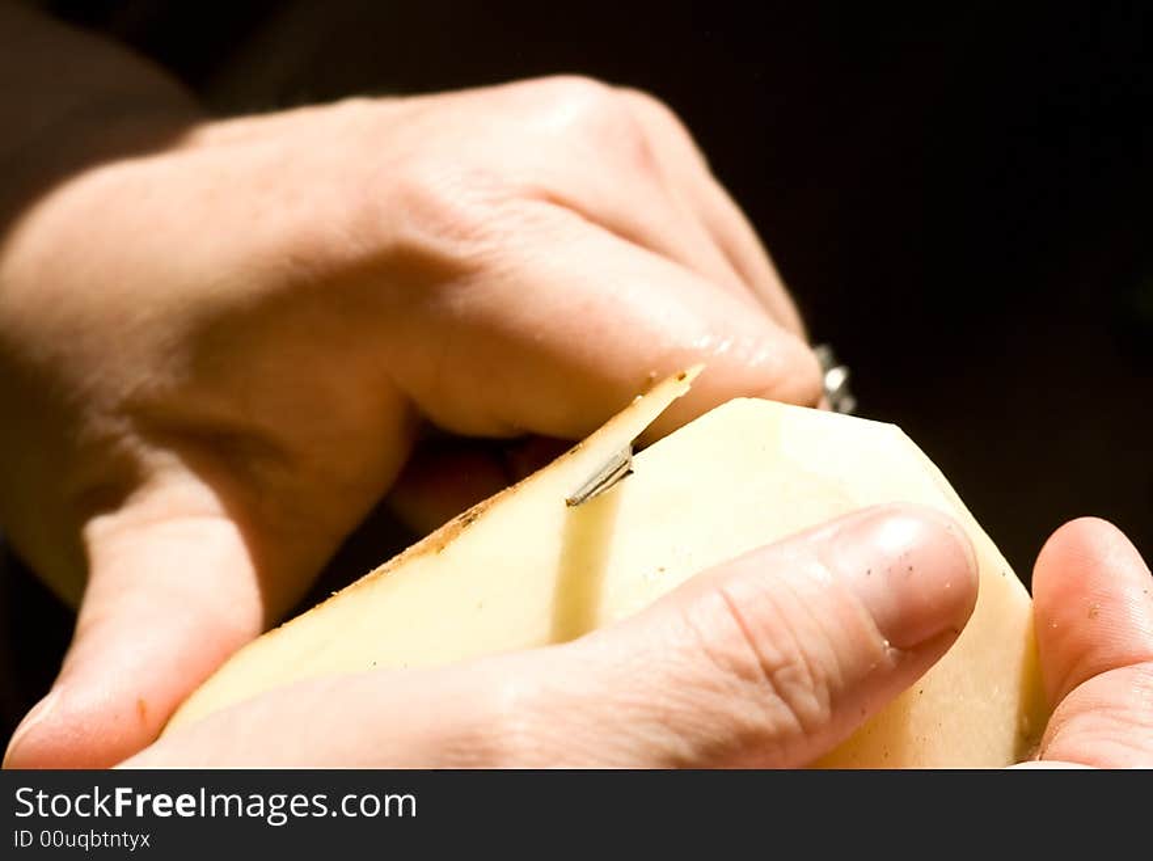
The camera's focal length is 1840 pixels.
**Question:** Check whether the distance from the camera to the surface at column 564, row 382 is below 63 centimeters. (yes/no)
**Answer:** Yes.

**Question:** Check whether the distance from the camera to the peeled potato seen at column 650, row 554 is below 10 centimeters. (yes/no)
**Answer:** No.

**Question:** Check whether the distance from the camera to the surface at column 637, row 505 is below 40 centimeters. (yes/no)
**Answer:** Yes.

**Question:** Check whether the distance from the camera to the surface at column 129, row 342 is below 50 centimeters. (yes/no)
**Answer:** Yes.

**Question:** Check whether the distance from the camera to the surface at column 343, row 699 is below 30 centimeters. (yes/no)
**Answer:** Yes.

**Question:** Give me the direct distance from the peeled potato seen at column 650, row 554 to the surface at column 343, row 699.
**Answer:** 4.2 centimeters.

